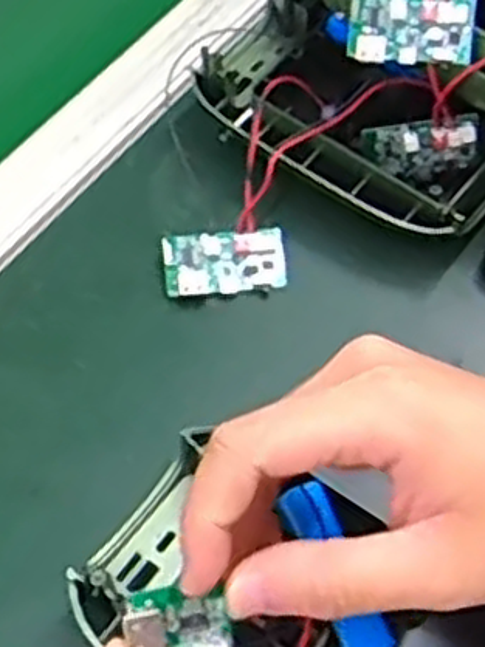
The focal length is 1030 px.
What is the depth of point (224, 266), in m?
0.473
